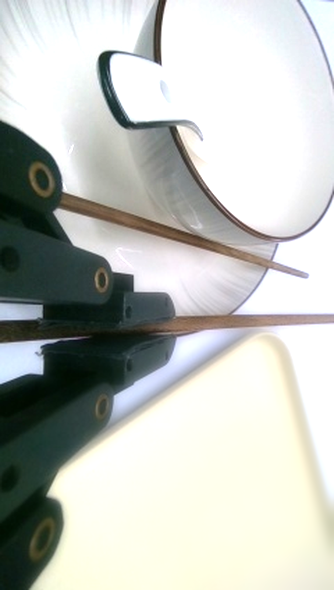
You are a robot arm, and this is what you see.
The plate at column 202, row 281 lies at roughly 18.6 cm from the camera.
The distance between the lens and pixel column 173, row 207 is 13.0 cm.
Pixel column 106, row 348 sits 8.0 cm from the camera.
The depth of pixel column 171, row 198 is 12.4 cm.
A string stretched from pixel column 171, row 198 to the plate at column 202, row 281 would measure 7.2 cm.
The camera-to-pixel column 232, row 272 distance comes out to 19.1 cm.
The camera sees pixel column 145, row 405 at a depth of 17.3 cm.
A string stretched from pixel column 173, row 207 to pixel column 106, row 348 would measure 7.5 cm.
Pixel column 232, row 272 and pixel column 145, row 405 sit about 9.7 cm from each other.
